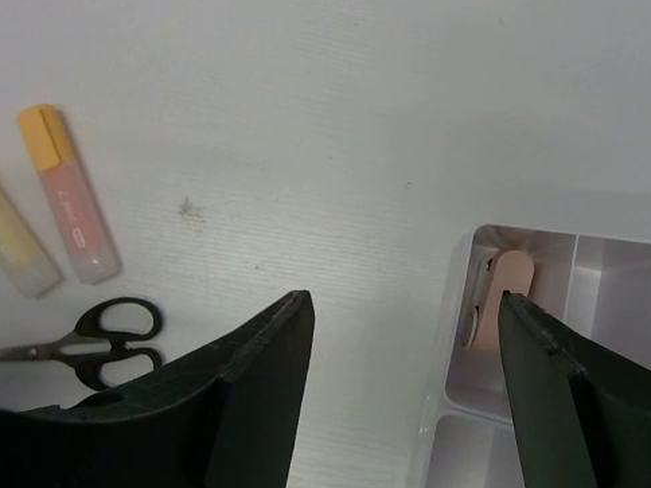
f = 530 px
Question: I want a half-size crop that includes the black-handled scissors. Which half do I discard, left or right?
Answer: right

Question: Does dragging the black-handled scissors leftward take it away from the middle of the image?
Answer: yes

